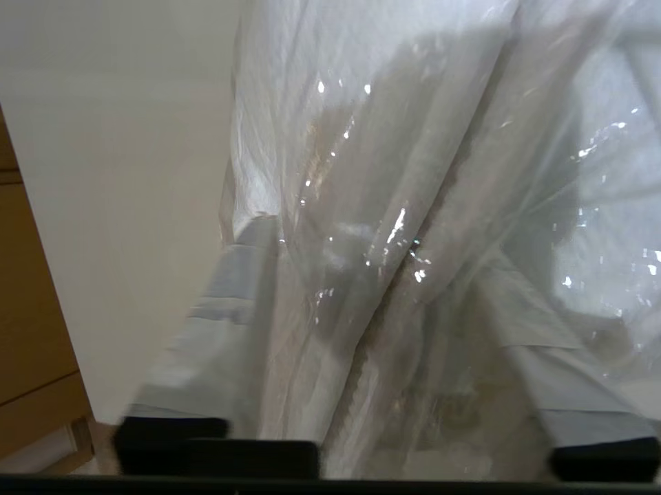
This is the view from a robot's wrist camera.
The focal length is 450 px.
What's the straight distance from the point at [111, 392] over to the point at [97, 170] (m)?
The estimated distance from the point at [97, 170] to the point at [111, 392] is 0.179 m.
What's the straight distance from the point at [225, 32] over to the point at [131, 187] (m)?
The estimated distance from the point at [131, 187] to the point at [225, 32] is 0.124 m.
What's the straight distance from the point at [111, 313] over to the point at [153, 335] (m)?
The estimated distance from the point at [153, 335] to the point at [111, 313] is 0.046 m.
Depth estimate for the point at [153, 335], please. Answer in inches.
In camera coordinates, the point at [153, 335] has a depth of 12.5 in.
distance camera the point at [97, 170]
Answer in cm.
In camera coordinates, the point at [97, 170] has a depth of 31.5 cm.
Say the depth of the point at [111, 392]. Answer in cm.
The point at [111, 392] lies at roughly 36.1 cm from the camera.
